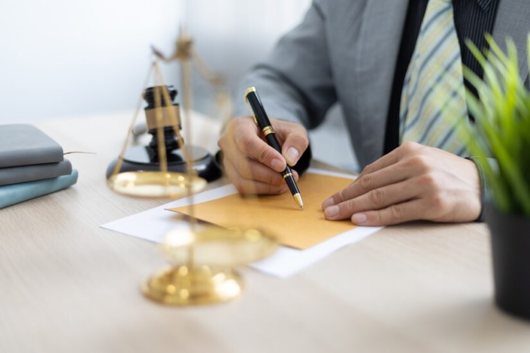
farther item, the black pen at x=270, y=137 vs the scale pan at x=218, y=246: the black pen
the black pen at x=270, y=137 real width: 1.2 centimeters
closer to camera (the gold scale stand at x=198, y=241 vs the shirt cuff at x=482, y=185): the gold scale stand
max dimension of the gold scale stand at x=198, y=241: 20.8 centimeters
measured depth of the brown envelope at x=279, y=212: 82.0 centimeters
the black pen at x=270, y=137 longest visible dimension: 14.8 centimeters
